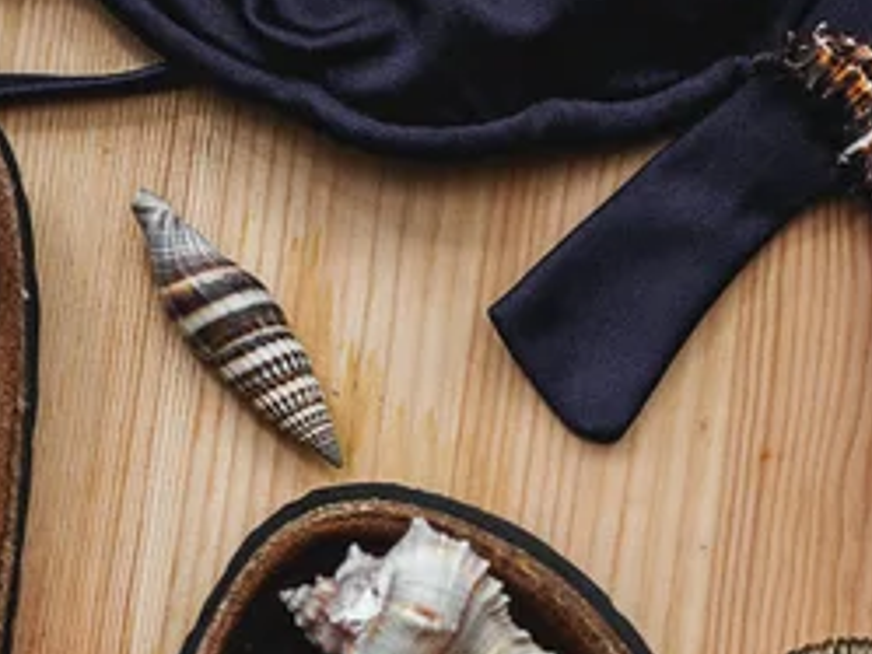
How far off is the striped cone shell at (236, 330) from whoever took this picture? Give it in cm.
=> 46.5 centimeters
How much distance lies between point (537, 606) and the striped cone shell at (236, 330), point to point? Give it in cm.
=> 6.4 centimeters
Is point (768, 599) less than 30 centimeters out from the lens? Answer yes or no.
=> no
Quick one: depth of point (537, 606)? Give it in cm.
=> 45.5 centimeters
